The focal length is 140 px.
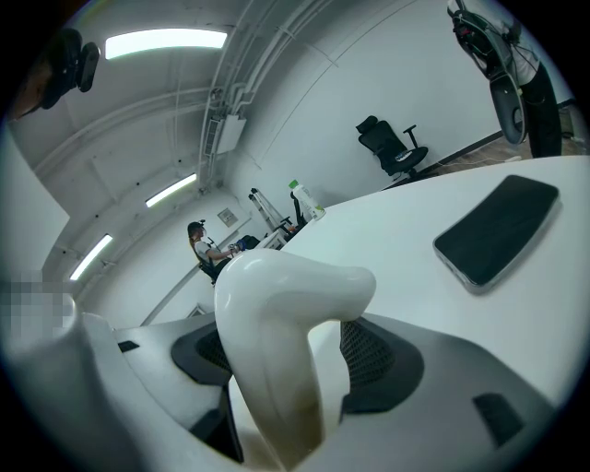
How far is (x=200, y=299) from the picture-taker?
2933 mm

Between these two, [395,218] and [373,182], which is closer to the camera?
[395,218]

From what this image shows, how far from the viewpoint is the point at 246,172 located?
3.415 metres

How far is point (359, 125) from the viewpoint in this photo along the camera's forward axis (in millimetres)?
1543

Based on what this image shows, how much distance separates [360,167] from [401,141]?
2.502 feet

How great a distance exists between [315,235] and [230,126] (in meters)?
2.964

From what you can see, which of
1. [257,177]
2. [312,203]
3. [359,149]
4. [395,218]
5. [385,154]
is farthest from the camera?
[257,177]

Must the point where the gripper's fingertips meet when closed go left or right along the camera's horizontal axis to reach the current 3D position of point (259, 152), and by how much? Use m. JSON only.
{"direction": "left", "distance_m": 0.821}

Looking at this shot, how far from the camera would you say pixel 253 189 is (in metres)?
3.561

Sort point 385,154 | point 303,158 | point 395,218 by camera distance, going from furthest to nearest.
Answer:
point 303,158 → point 385,154 → point 395,218

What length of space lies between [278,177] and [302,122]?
1323 millimetres

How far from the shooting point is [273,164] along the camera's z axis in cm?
287.3

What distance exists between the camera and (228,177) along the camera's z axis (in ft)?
12.725

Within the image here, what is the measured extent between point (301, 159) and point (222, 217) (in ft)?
9.545

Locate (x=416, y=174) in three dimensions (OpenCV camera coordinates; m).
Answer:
(1.600, -0.847, 1.390)

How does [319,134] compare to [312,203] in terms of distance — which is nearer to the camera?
[312,203]

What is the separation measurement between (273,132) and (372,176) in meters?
2.087

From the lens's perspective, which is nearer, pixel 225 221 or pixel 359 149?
pixel 359 149

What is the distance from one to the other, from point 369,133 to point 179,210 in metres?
4.666

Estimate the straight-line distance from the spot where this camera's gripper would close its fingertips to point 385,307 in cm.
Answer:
12.1

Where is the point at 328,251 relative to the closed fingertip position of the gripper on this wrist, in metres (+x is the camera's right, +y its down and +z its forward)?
(0.089, -0.021, 0.230)

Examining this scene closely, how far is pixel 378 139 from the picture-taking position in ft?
4.930

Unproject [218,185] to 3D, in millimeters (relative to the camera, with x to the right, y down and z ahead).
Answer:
(-2528, -1742, 4060)

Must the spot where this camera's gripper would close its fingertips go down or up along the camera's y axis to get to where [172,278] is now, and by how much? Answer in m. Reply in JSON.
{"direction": "down", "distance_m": 0.949}

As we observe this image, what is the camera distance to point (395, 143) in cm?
144.8

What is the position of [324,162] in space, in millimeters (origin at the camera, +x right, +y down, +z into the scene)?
(524, -1397, 2333)

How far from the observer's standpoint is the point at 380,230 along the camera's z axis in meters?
0.250
